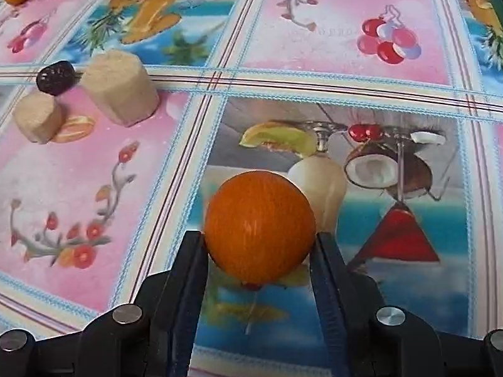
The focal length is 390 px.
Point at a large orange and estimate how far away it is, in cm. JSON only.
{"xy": [258, 220], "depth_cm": 10.9}
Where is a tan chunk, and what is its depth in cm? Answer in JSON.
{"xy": [116, 81], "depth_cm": 18.2}
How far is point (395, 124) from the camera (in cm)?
18.4
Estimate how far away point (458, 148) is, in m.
0.170
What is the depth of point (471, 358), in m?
0.064
